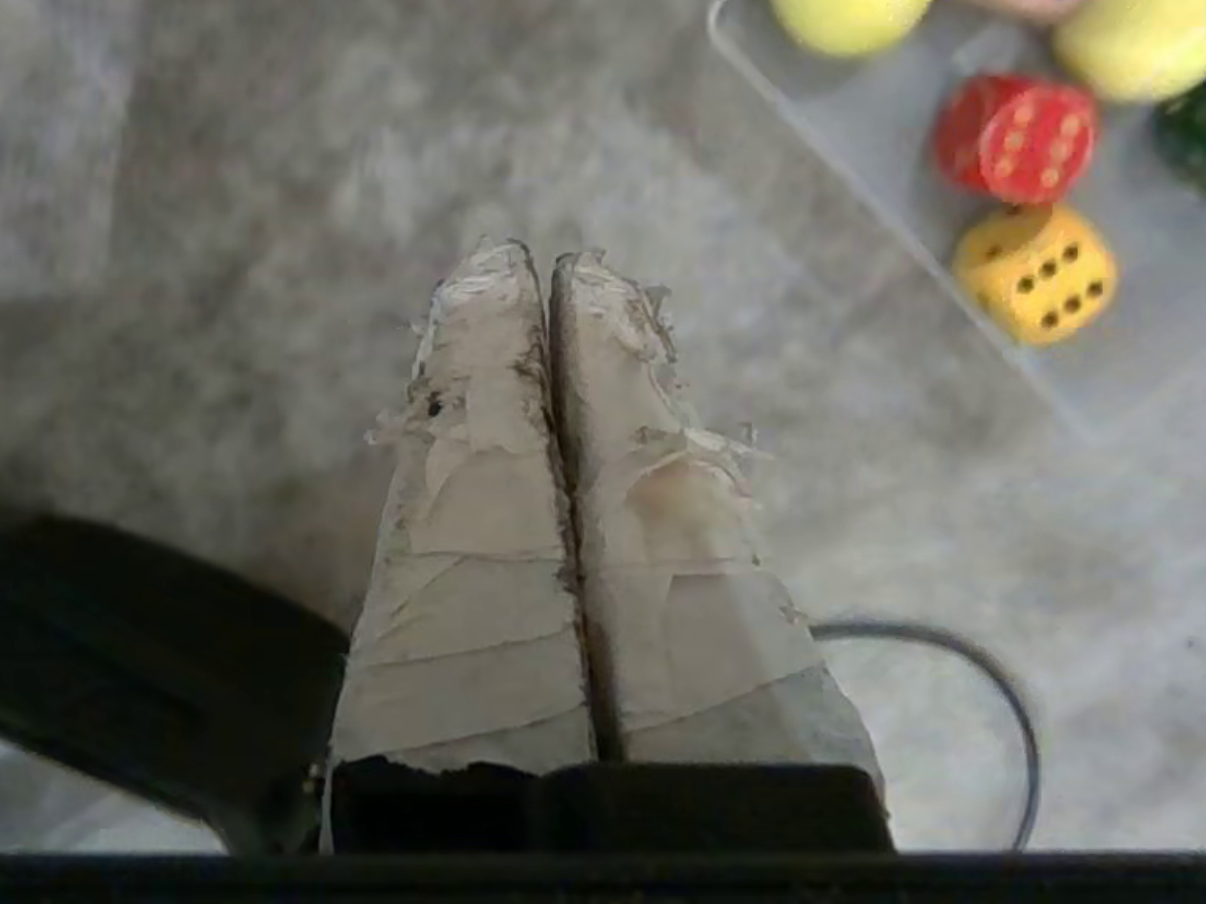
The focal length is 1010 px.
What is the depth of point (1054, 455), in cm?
51.7
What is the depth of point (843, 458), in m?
0.520
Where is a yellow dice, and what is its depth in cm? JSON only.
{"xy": [1032, 263], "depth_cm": 42.9}
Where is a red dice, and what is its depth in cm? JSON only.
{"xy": [1018, 122], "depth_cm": 41.2}
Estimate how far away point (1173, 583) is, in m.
0.538
